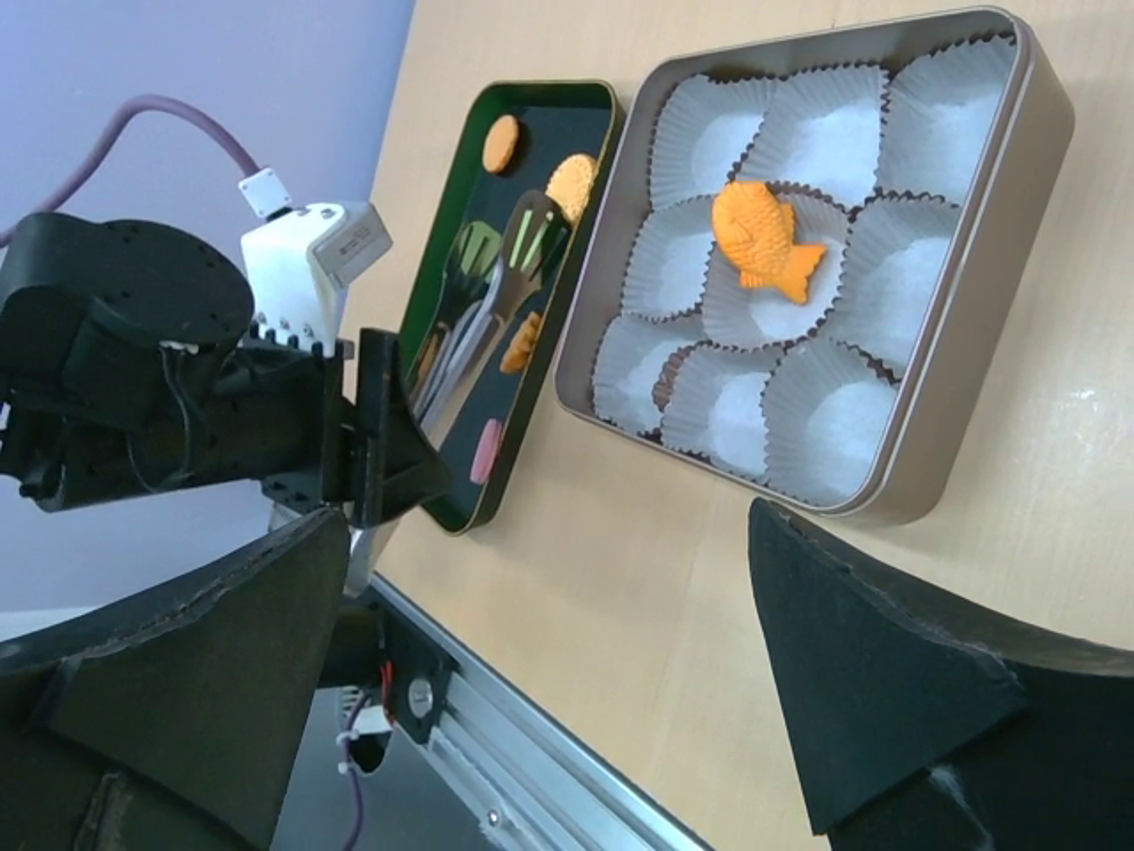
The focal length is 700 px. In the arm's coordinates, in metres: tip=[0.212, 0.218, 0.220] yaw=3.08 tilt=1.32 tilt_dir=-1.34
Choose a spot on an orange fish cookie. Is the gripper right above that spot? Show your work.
Orange fish cookie: pixel (753, 226)
Going straight down, the gripper lands at: (928, 579)
Error right in the picture ≈ -0.033 m
Error up in the picture ≈ 0.155 m
Picture right, in the arm's axes = (cos(yaw), sin(yaw)) = (cos(3.08), sin(3.08)) = (-0.998, 0.062)
Picture up, in the arm's axes = (-sin(yaw), cos(yaw)) = (-0.062, -0.998)
Move = error right × picture right + error up × picture up = -0.033 × (-0.998, 0.062) + 0.155 × (-0.062, -0.998) = (0.023, -0.157) m
Target = tip + move = (0.212, 0.218) + (0.023, -0.157) = (0.235, 0.061) m
Length of the move = √(0.023² + (-0.157)²) = 0.159 m
Lined up (within 0.02 m)? 0.159 ≥ 0.02, so no
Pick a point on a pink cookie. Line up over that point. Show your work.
Pink cookie: pixel (489, 438)
Going straight down, the gripper lands at: (928, 579)
Error right in the picture ≈ -0.255 m
Error up in the picture ≈ 0.111 m
Picture right, in the arm's axes = (cos(yaw), sin(yaw)) = (cos(3.08), sin(3.08)) = (-0.998, 0.062)
Picture up, in the arm's axes = (-sin(yaw), cos(yaw)) = (-0.062, -0.998)
Move = error right × picture right + error up × picture up = -0.255 × (-0.998, 0.062) + 0.111 × (-0.062, -0.998) = (0.248, -0.127) m
Target = tip + move = (0.212, 0.218) + (0.248, -0.127) = (0.460, 0.091) m
Length of the move = √(0.248² + (-0.127)²) = 0.279 m
Already lined up (within 0.02 m)? 0.279 ≥ 0.02, so no
